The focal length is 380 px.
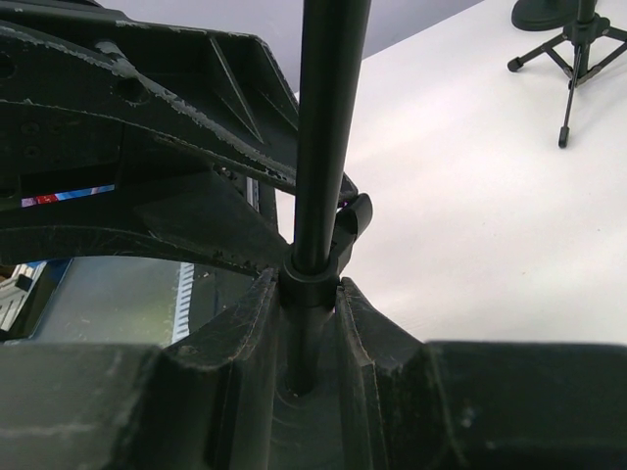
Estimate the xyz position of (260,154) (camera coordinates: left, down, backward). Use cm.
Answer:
(1.9, -2.8, -13.2)

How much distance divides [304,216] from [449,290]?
12.81 inches

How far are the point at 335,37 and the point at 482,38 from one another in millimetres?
665

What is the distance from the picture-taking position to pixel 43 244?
145 millimetres

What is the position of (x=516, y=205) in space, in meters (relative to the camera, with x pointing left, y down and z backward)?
(-0.220, -0.032, -0.415)

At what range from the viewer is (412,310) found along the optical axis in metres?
0.395

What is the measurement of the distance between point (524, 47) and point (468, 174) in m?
0.251

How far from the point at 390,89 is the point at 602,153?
32.8 centimetres

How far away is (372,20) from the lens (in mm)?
730

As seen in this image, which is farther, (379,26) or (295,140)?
(379,26)

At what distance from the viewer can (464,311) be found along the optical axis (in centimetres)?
37.2

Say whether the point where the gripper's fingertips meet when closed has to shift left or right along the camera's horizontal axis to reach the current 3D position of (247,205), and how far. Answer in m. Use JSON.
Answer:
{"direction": "left", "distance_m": 0.031}

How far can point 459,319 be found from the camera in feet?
1.211

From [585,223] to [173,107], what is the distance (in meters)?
0.401

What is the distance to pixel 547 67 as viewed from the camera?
1.687 ft

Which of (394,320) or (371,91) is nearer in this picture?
(394,320)

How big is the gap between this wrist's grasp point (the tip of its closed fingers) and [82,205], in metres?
0.095

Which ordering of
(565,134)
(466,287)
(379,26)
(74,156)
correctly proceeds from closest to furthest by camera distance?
(74,156) < (466,287) < (565,134) < (379,26)

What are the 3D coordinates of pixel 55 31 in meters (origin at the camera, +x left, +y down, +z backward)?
(0.076, -0.060, -0.112)

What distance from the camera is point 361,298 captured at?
115mm

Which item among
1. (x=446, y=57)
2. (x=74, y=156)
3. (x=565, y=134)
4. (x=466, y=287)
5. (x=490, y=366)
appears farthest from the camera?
(x=446, y=57)

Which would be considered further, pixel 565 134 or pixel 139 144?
pixel 565 134

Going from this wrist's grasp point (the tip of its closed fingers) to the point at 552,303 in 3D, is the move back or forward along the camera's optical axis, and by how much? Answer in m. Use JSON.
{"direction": "forward", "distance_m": 0.194}

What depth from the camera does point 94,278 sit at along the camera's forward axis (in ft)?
2.191

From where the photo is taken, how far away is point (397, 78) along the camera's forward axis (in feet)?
2.105

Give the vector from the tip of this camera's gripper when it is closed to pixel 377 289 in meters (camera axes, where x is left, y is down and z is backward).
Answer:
(-0.072, 0.043, -0.277)

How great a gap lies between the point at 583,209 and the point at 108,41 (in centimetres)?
42.6
